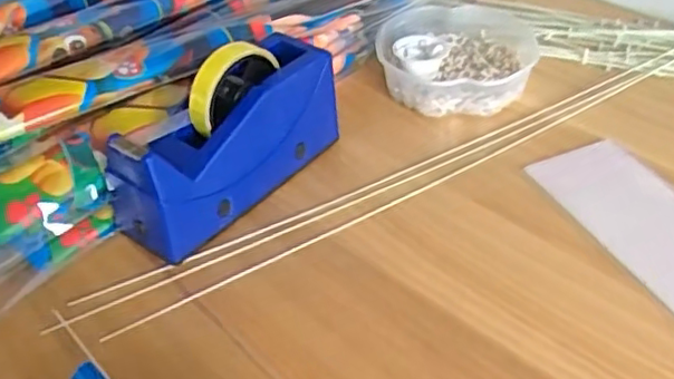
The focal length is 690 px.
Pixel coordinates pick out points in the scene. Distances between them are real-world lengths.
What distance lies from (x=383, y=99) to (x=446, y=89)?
79mm

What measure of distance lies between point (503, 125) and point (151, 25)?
1.177 ft

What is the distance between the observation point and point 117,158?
0.50 metres

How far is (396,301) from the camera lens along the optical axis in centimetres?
49.4

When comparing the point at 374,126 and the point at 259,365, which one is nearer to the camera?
the point at 259,365

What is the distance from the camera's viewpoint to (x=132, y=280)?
20.28 inches

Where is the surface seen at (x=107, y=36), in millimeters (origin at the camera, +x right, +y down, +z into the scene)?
(-221, -148, 668)

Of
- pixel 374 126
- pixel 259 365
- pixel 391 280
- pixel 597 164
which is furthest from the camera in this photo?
pixel 374 126

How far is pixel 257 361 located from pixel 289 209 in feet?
0.48

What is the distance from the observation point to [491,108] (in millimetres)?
657

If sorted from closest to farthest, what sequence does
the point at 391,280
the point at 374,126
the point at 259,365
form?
the point at 259,365
the point at 391,280
the point at 374,126

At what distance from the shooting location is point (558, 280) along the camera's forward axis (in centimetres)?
51.0

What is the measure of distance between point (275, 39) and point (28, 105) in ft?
0.68

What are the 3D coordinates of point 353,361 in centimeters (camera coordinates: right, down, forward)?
(1.1, 11.4, 45.8)

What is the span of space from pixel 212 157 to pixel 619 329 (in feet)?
1.02

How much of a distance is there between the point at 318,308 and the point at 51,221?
215mm

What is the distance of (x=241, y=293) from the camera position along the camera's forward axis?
0.51m

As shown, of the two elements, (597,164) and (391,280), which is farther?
(597,164)

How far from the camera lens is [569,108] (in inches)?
26.21

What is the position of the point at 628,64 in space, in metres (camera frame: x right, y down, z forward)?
(0.301, -0.129, 0.713)

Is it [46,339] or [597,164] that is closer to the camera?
[46,339]

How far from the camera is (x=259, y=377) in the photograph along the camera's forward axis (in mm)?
451

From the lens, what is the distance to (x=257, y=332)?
475mm
